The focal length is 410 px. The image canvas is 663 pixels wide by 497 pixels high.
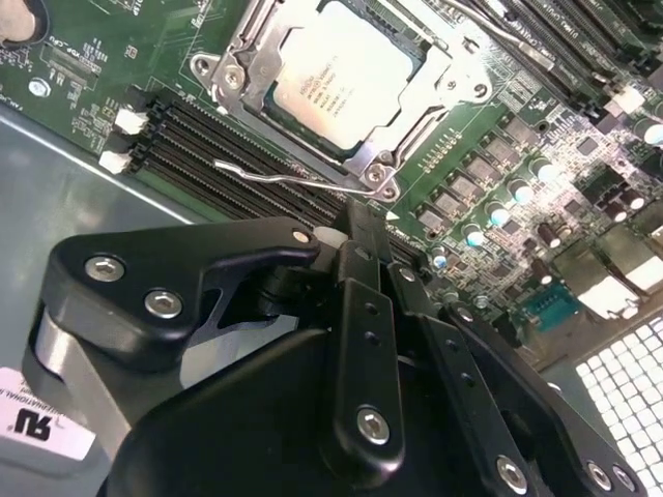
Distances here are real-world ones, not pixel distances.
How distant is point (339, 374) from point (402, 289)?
5.0cm

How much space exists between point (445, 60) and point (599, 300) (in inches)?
4.93

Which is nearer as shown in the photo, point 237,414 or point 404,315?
point 237,414

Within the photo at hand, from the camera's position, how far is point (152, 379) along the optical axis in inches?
2.70

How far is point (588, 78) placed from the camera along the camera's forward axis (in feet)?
0.501

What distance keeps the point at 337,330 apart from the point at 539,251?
0.519 ft

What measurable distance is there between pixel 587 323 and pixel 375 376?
175 millimetres

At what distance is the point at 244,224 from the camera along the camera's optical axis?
10.5 centimetres

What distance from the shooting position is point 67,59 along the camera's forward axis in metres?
0.161

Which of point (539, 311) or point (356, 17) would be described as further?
point (539, 311)

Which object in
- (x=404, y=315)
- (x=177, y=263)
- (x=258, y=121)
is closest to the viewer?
(x=177, y=263)

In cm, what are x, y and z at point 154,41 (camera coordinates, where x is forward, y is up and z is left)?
(15.6, 7.9, 6.7)

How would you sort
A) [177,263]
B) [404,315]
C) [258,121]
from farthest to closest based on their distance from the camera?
[258,121], [404,315], [177,263]

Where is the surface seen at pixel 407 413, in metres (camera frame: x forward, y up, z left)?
(0.077, -0.031, -0.015)

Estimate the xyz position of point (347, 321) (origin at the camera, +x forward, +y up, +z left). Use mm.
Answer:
(85, -15, -4)

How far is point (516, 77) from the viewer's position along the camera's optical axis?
0.518 feet

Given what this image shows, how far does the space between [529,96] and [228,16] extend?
0.396ft

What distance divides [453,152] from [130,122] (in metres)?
0.132

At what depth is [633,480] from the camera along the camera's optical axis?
8.0 centimetres

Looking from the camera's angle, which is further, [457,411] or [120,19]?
[120,19]

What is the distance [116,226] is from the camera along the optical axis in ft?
0.616

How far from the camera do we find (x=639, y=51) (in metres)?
0.143

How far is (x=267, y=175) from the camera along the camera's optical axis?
184 millimetres
